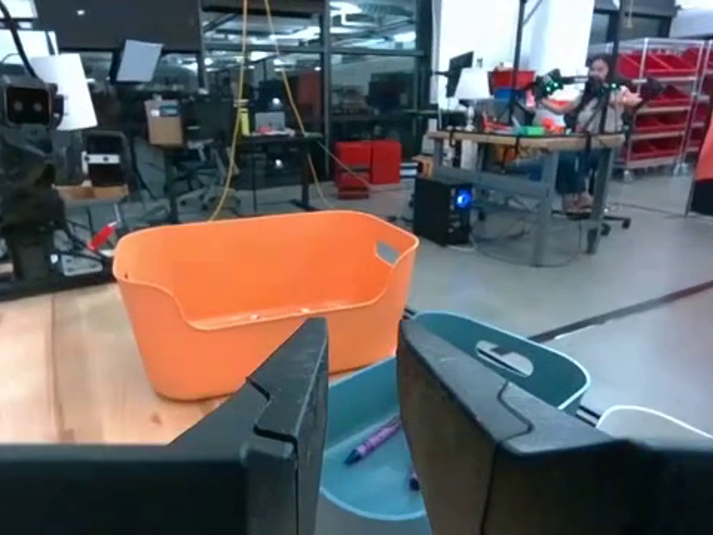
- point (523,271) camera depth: 298 centimeters.
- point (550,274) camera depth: 294 centimeters.
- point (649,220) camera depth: 414 centimeters.
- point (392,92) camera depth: 496 centimeters.
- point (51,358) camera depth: 43 centimeters.
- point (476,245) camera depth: 345 centimeters.
